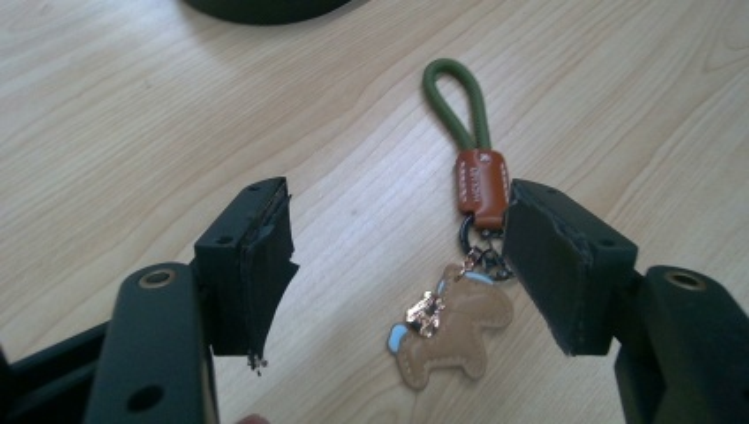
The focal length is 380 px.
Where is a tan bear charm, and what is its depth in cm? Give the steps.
Position in the image: (435, 341)
Edge pixels: (407, 384), (495, 287)
Size in the image = sqrt((495 - 407)^2 + (384 - 287)^2) = 131 px
True size: about 5.8 cm
Depth = focal length * true size / size in the image = 380 * 5.8 / 131 = 16.8 cm
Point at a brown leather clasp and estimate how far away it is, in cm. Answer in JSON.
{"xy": [483, 174], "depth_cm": 19.1}
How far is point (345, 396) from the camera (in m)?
0.16
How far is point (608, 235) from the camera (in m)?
0.08
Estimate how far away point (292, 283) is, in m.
0.18
